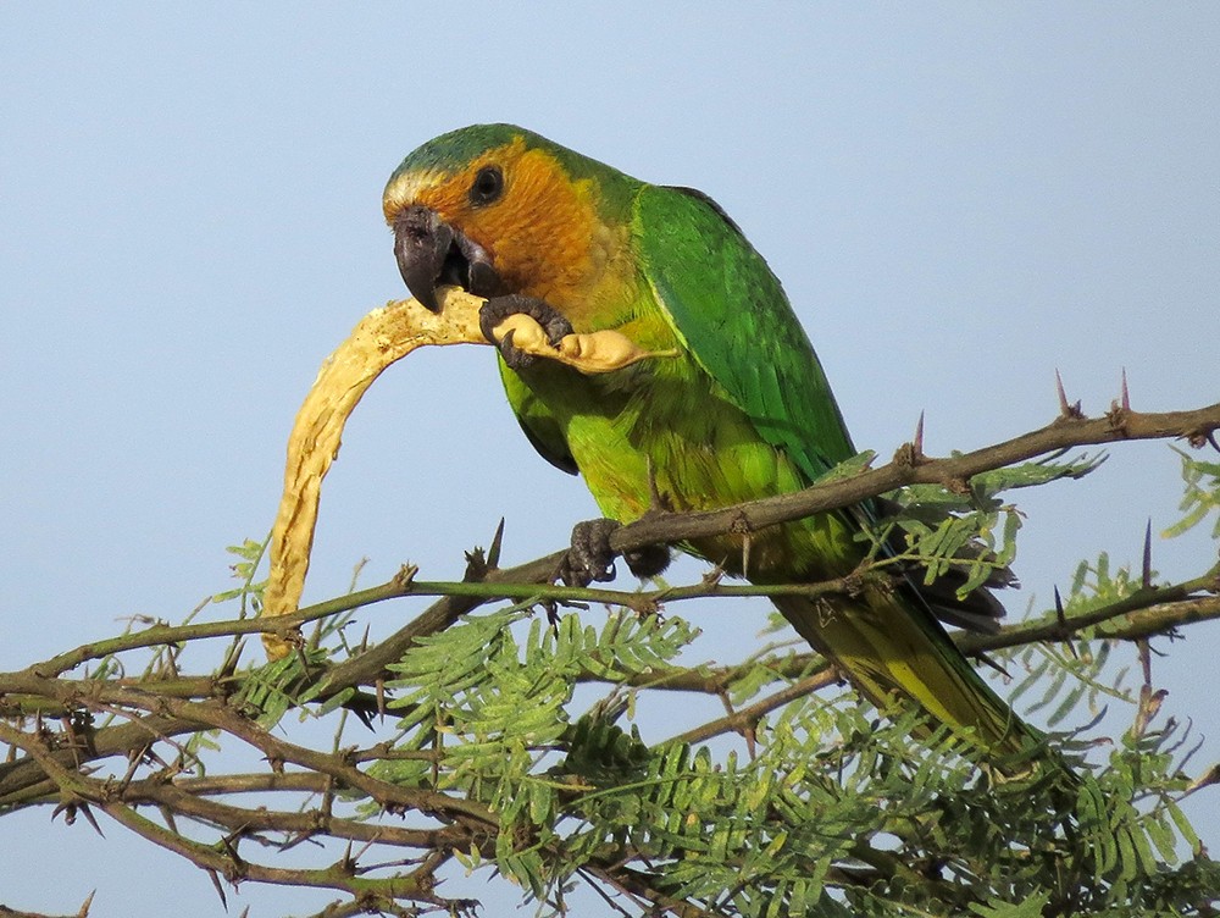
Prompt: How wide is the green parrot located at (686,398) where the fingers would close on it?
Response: 101 millimeters, roughly.

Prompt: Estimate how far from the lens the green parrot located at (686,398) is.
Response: Roughly 526 millimeters from the viewpoint.

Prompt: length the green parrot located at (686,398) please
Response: Roughly 240 millimeters.

